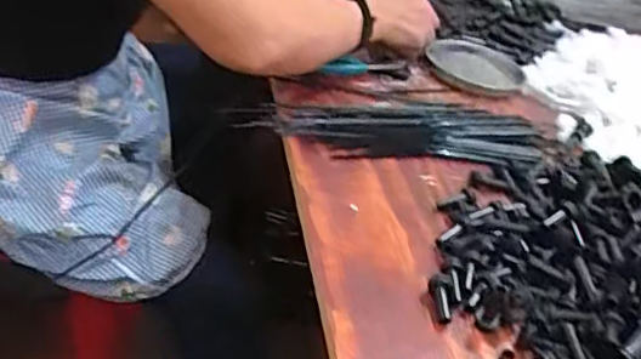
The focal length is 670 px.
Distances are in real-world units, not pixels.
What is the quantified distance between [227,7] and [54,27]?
0.279 metres

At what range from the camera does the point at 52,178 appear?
2.602ft

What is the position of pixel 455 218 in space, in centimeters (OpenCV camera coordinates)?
(11.8, 3.4, 58.9)

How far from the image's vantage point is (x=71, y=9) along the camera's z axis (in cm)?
76.9

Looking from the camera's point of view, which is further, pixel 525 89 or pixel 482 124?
pixel 525 89

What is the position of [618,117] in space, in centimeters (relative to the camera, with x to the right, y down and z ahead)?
(36.0, -7.6, 81.5)

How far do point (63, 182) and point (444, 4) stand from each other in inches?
23.93

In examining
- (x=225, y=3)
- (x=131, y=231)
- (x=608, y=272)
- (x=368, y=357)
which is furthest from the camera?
(x=131, y=231)

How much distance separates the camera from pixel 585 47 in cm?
96.4

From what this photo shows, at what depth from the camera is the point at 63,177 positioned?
79.7cm

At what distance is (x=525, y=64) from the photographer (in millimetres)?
890

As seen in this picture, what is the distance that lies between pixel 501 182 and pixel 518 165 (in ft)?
0.138

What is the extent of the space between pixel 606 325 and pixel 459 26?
22.90 inches

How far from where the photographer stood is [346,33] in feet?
2.408

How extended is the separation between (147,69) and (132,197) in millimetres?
265

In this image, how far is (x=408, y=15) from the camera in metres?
0.792

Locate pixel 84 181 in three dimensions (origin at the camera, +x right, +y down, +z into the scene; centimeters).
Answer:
(-28.1, 0.2, 80.3)

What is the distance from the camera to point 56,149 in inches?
31.79

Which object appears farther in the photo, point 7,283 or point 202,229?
point 7,283

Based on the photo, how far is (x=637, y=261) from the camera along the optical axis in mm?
539

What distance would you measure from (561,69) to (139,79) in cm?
59.6

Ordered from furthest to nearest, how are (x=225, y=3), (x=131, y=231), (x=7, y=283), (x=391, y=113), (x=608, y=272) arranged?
(x=7, y=283)
(x=131, y=231)
(x=391, y=113)
(x=225, y=3)
(x=608, y=272)

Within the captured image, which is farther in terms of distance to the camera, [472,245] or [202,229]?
[202,229]
